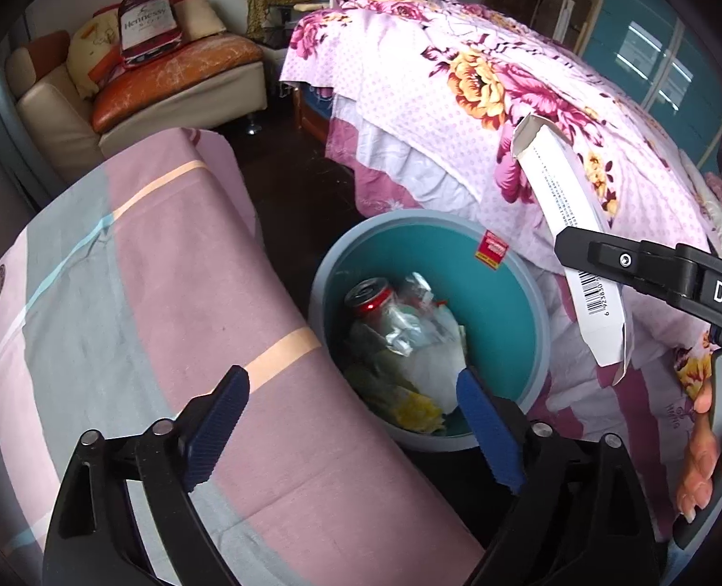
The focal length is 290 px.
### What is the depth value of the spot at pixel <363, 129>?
443 millimetres

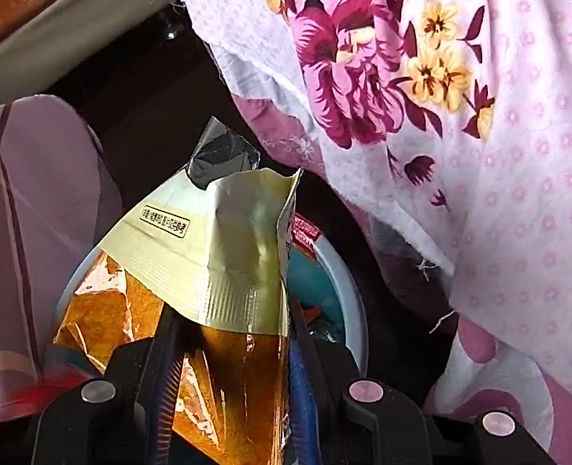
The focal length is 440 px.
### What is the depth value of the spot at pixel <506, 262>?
173 millimetres

